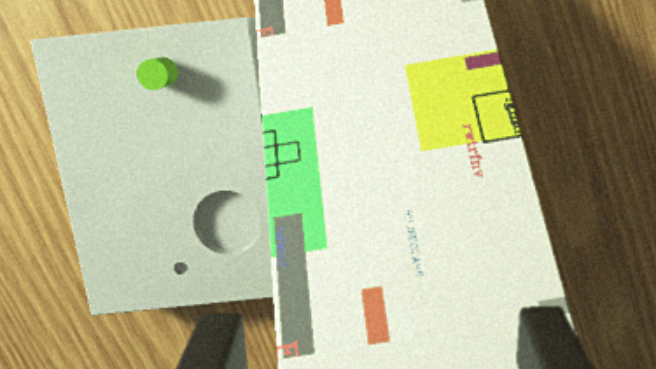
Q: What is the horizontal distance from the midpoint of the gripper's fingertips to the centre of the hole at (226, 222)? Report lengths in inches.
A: Approximately 2.5 inches.
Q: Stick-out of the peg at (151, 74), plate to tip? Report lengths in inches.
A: Approximately 0.5 inches.
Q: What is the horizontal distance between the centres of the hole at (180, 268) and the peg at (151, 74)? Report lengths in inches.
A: Approximately 3.1 inches.
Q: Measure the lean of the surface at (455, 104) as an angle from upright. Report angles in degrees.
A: Approximately 52°.
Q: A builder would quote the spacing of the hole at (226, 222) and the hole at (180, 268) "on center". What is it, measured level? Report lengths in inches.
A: Approximately 1.1 inches.
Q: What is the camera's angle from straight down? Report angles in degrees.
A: Approximately 16°.
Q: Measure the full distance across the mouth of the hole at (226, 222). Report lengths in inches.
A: Approximately 1.1 inches.
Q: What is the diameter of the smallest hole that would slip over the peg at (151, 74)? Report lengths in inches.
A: Approximately 0.4 inches.
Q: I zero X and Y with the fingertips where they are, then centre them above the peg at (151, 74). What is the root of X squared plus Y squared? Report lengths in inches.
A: Approximately 3.5 inches.
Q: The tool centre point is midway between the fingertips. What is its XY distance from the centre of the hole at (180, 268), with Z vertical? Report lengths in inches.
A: Approximately 3.5 inches.
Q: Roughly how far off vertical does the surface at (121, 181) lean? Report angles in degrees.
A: Approximately 90°.
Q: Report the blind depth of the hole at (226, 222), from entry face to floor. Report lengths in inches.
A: Approximately 0.2 inches.
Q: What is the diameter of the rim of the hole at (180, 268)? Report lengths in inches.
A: Approximately 0.2 inches.
